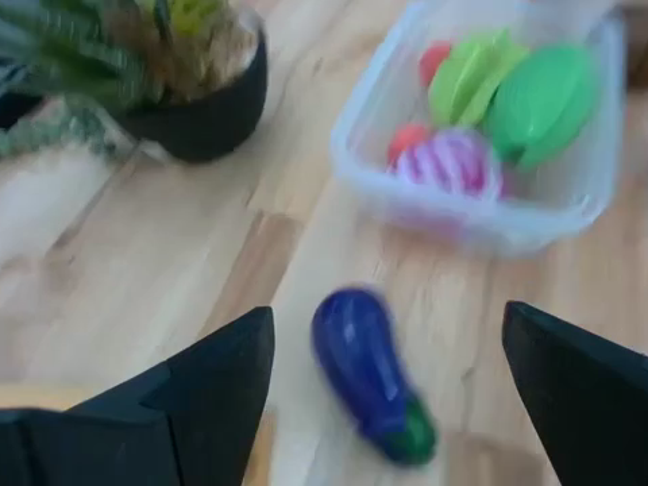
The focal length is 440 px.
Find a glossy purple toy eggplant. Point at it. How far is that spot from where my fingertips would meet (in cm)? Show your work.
Where the fingertips would meet: at (386, 324), depth ≈ 11.0 cm
Glossy purple toy eggplant: at (369, 371), depth ≈ 16.7 cm
Forward = object depth - fingertip depth = 16.7 - 11.0 = 5.7 cm
Right of the fingertips ≈ -0.1 cm
Down from the fingertips ≈ 2.8 cm
Straight-line distance = √(forward² + right² + down²) = √(5.7² + (-0.1)² + 2.8²) = 6.4 cm
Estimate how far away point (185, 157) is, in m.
0.255
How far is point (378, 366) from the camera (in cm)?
16.8
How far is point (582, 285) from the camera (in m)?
0.214
